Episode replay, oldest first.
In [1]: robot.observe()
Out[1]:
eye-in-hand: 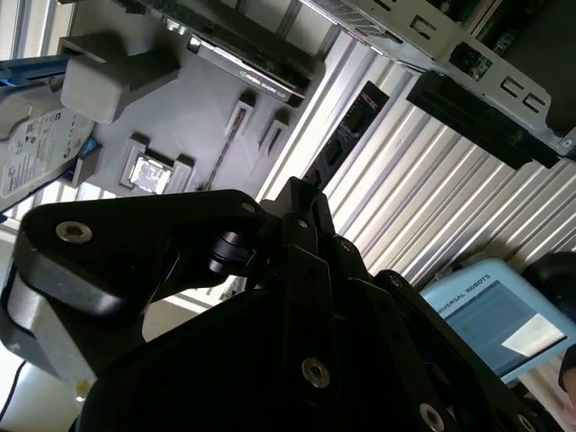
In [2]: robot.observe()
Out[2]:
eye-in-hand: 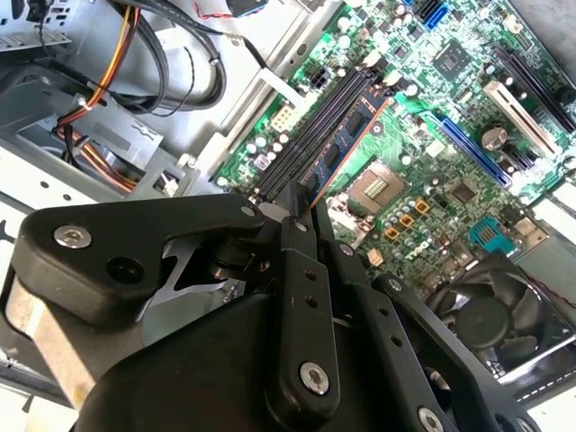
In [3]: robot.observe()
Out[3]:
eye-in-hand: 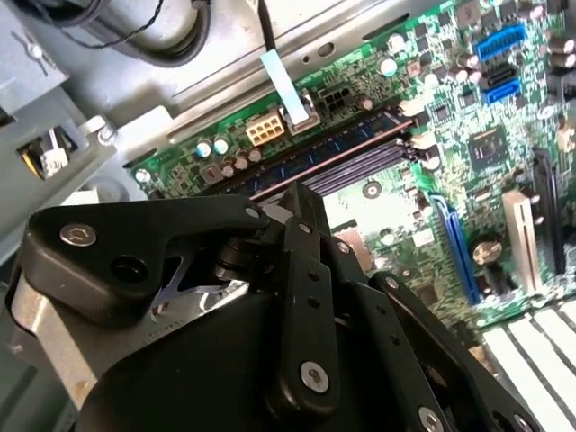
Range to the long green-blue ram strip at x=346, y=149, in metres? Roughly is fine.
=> About 0.17 m.
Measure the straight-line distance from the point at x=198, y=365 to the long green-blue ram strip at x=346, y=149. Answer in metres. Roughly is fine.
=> About 0.13 m.
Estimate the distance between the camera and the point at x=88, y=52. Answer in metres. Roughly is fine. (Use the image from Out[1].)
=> Somewhere near 0.27 m.
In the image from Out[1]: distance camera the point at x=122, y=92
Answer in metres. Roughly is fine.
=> About 0.20 m.
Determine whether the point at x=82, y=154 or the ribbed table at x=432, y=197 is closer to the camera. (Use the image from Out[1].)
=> Closer: the point at x=82, y=154
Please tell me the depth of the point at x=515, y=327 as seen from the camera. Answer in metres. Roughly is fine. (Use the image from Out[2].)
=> Roughly 0.25 m.
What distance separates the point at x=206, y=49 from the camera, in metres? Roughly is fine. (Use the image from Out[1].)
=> The depth is 0.24 m.
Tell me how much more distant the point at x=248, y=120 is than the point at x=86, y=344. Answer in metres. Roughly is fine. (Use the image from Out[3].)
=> About 0.13 m further away.
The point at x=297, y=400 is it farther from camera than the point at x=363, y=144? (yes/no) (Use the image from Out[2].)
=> No.
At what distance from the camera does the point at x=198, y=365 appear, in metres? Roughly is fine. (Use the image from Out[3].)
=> Somewhere near 0.06 m.
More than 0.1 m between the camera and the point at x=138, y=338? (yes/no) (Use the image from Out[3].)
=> No.
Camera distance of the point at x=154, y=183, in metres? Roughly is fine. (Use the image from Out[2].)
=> Estimated at 0.26 m.
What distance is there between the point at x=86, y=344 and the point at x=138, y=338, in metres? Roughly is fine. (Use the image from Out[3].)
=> Estimated: 0.01 m.
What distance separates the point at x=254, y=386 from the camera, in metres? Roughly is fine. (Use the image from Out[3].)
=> The depth is 0.06 m.
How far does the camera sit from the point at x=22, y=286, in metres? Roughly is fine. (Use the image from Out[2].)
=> It's 0.07 m away.
